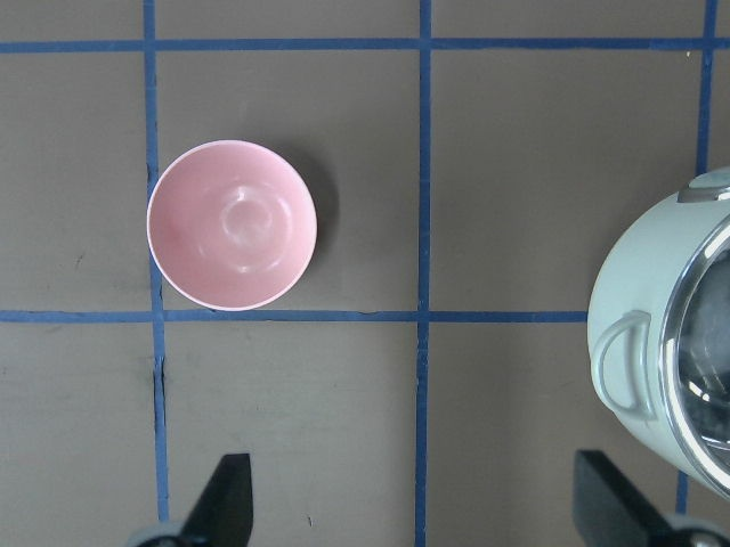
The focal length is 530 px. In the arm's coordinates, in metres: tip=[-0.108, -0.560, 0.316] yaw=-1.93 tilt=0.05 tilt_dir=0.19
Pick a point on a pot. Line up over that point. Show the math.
Pot: at (659, 299)
Where the gripper would land: (391, 316)
Error right in the image ≈ 0.173 m
Error up in the image ≈ 0.028 m
Image right, in the arm's axes = (cos(yaw), sin(yaw)) = (cos(-1.93), sin(-1.93)) = (-0.352, -0.936)
Image up, in the arm's axes = (-sin(yaw), cos(yaw)) = (0.936, -0.352)
Move = error right × image right + error up × image up = 0.173 × (-0.352, -0.936) + 0.028 × (0.936, -0.352) = (-0.035, -0.172) m
Target = tip + move = (-0.108, -0.560) + (-0.035, -0.172) = (-0.143, -0.732) m
Distance to move = √((-0.035)² + (-0.172)²) = 0.176 m
Lined up before moving (within 0.02 m)? 0.176 ≥ 0.02, so no
